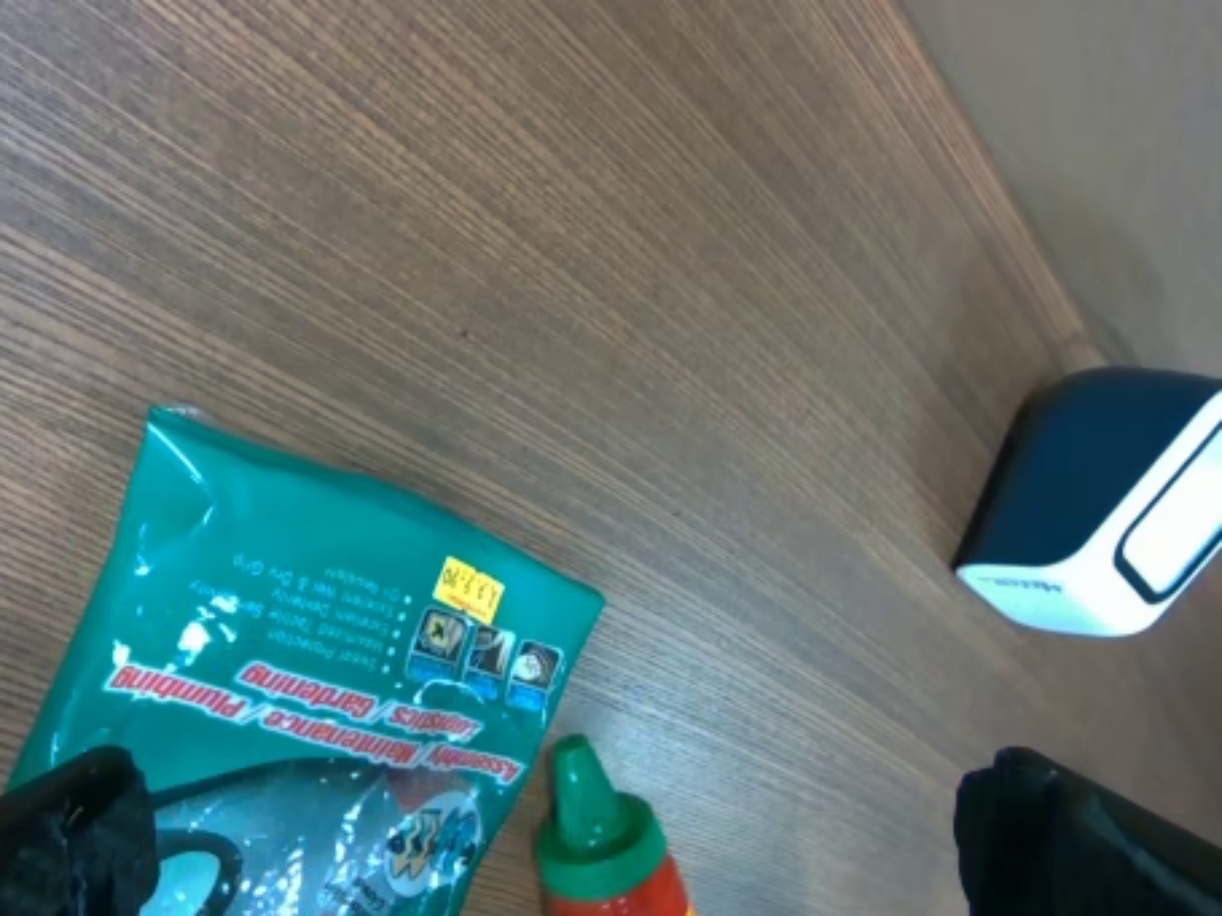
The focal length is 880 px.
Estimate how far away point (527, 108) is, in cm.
24.6
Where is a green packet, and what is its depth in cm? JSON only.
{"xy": [326, 654], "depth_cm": 21.8}
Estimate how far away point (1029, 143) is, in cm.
36.1
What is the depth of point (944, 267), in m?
0.367
